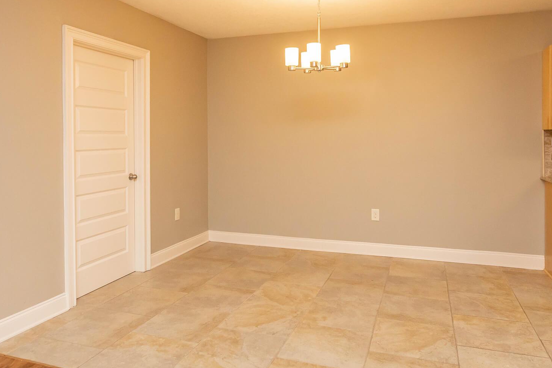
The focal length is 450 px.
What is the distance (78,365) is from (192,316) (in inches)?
34.3

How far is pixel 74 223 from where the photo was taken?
3.47 meters

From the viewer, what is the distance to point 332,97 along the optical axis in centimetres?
499

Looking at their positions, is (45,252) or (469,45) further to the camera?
(469,45)

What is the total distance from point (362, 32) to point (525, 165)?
2.12m

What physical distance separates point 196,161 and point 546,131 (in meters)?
3.65

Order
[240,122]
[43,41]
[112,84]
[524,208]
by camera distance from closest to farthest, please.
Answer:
[43,41] → [112,84] → [524,208] → [240,122]

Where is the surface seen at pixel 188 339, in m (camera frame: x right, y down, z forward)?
(-0.56, 0.98, 2.93)

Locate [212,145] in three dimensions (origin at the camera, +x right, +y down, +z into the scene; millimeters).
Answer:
(-790, -484, 5499)

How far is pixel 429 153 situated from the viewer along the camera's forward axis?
473 cm

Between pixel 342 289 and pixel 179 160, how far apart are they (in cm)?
220

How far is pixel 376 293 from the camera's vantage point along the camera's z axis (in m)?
3.81

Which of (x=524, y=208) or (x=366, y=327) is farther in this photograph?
(x=524, y=208)

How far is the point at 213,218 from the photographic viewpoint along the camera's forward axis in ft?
18.3

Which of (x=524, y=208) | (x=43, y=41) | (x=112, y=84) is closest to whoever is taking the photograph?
(x=43, y=41)

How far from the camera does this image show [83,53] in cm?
349

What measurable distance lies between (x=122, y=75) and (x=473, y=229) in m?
3.76

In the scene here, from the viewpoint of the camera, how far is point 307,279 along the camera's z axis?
4.18 metres

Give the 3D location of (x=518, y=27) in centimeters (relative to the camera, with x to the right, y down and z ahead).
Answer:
(237, -154, 434)

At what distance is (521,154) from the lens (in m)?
4.48

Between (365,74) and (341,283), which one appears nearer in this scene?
(341,283)

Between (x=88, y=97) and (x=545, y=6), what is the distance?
4184 millimetres

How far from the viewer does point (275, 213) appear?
17.5 feet
